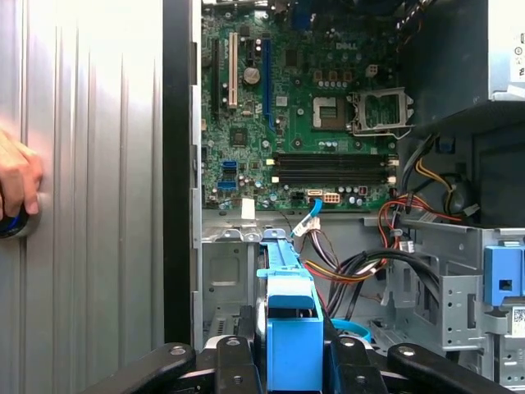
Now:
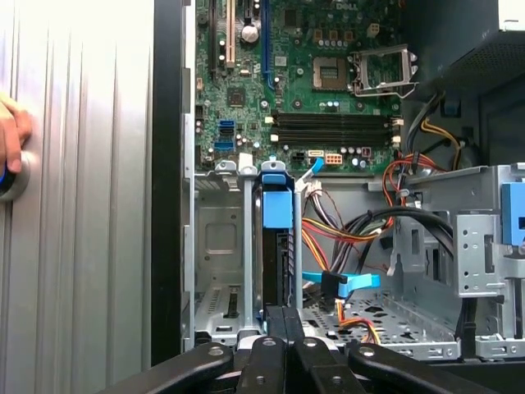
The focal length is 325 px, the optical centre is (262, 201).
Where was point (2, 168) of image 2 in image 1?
[17, 209]
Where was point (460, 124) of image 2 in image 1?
[454, 160]
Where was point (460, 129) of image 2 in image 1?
[454, 165]
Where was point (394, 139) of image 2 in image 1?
[389, 179]
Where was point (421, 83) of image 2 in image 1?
[416, 125]
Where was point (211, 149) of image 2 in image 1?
[214, 189]
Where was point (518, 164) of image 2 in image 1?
[501, 229]
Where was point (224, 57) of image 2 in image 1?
[227, 99]
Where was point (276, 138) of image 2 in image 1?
[276, 179]
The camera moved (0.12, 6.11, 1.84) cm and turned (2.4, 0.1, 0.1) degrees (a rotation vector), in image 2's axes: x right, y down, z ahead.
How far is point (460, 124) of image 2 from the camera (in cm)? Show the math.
Match in image 1: (454, 160)
Lens distortion: small
With the camera's turn undone = (454, 160) rotated by (-2.4, -0.1, -0.1) degrees = (452, 173)
Disparity in y = 173 - 124 = 49 px
Pixels from centre = 173 - 201 = -28 px
Depth = (focal length * move down - pixels from centre * move ahead) / disparity = (325 * 6.11 - (-28) * 1.84) / 49 = (1985.75 - (-51.52)) / 49 = 2037.27 / 49 = 41.6 cm
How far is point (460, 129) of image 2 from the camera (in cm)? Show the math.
Match in image 1: (454, 165)
Lens distortion: small
With the camera's turn undone = (454, 165) rotated by (-2.4, -0.1, -0.1) degrees = (452, 178)
Disparity in y = 178 - 129 = 49 px
Pixels from centre = 178 - 201 = -23 px
Depth = (focal length * move down - pixels from centre * move ahead) / disparity = (325 * 6.11 - (-23) * 1.84) / 49 = (1985.75 - (-42.32)) / 49 = 2028.07 / 49 = 41.4 cm
